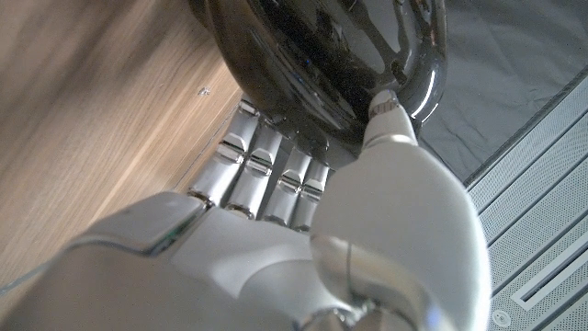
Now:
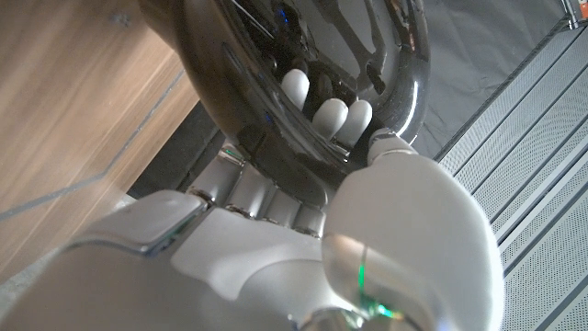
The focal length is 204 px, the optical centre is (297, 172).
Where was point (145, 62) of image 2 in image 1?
[214, 108]
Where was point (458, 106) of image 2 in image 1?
[501, 120]
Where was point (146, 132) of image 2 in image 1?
[205, 153]
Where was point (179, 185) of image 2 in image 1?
hidden
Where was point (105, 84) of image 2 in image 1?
[189, 128]
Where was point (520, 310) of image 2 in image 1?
out of view
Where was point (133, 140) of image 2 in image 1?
[197, 160]
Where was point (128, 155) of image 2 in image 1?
[192, 171]
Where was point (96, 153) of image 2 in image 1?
[175, 172]
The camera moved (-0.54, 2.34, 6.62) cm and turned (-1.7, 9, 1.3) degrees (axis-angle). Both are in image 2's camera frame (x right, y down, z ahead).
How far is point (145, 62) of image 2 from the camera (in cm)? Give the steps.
Same point in image 1: (214, 108)
Lens distortion: small, but non-square pixels can throw off triangulation
Depth ≈ 28.3 cm
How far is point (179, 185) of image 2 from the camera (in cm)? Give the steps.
Same point in image 1: hidden, so can't triangulate
Depth ≈ 72.3 cm
